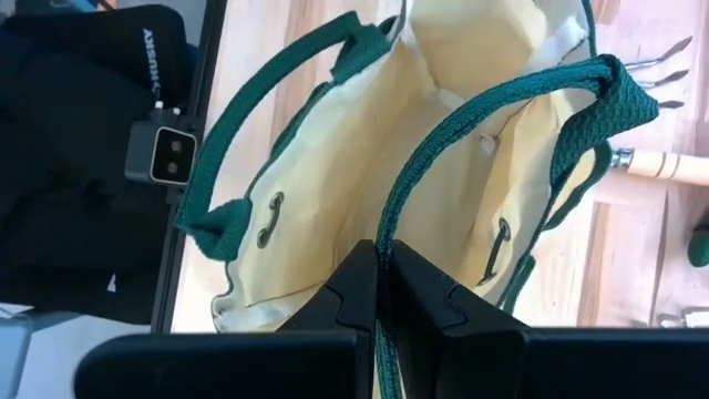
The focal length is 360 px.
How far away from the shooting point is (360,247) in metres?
0.098

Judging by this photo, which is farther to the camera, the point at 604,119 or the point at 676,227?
the point at 676,227

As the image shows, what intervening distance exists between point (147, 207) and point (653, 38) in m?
0.578

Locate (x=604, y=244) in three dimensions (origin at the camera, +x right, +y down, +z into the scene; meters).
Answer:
(0.177, 0.034, 0.251)

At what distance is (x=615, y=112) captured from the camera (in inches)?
4.05

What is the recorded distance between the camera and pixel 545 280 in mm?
258

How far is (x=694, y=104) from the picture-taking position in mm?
245

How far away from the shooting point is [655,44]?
252mm

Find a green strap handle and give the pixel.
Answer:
(443, 133)

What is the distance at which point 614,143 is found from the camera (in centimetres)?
25.4

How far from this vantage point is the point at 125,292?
1.963 feet

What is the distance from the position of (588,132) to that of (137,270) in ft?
2.163

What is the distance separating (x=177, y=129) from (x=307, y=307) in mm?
276

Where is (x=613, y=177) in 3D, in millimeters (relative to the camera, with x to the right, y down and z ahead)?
(184, -13, 252)

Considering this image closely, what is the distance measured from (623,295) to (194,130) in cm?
35.5

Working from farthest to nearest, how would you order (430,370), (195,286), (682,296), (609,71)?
(195,286)
(682,296)
(609,71)
(430,370)

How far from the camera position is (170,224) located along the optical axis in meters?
0.323
